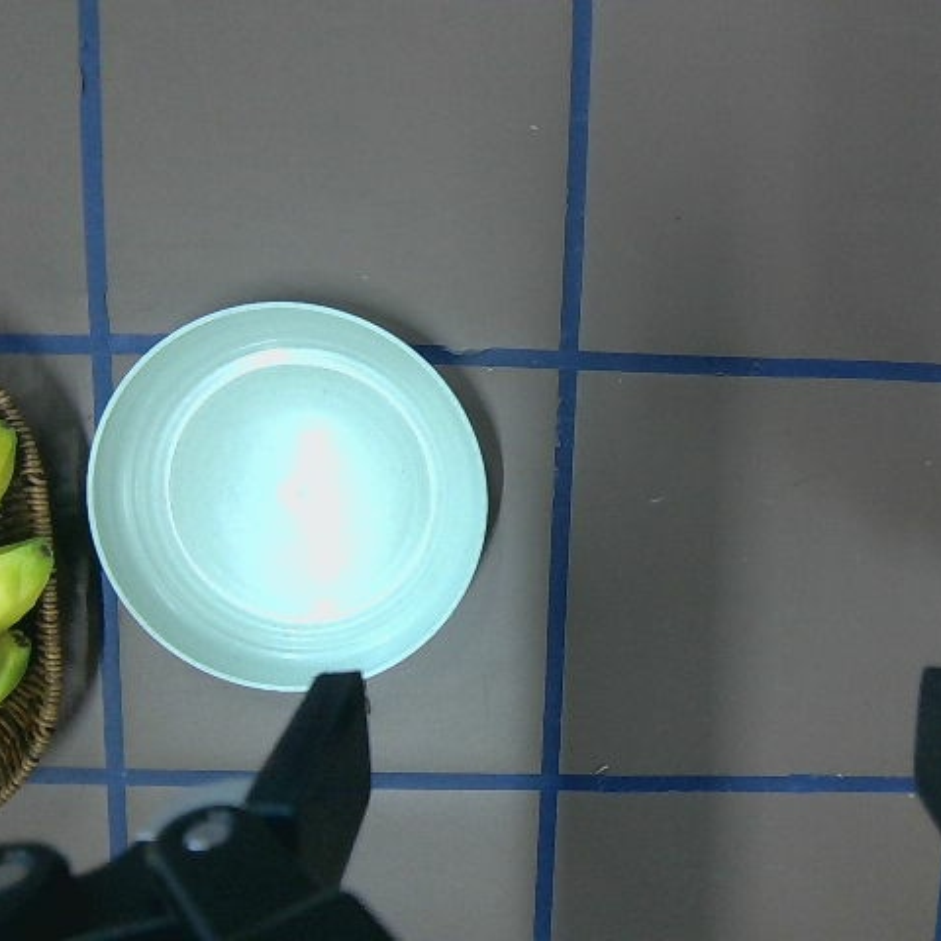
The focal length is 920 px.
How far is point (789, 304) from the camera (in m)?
0.476
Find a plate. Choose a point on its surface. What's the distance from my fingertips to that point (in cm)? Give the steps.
Where the fingertips would meet: pixel (640, 689), depth ≈ 15.9 cm
Plate: pixel (287, 493), depth ≈ 47.2 cm
Forward = object depth − fingertip depth = 47.2 − 15.9 = 31.3 cm
Right of the fingertips ≈ -16.0 cm
Down from the fingertips ≈ -2.5 cm
Distance = √(forward² + right² + down²) = √(31.3² + (-16.0)² + (-2.5)²) = 35.2 cm
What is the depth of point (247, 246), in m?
0.456
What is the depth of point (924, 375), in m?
0.486
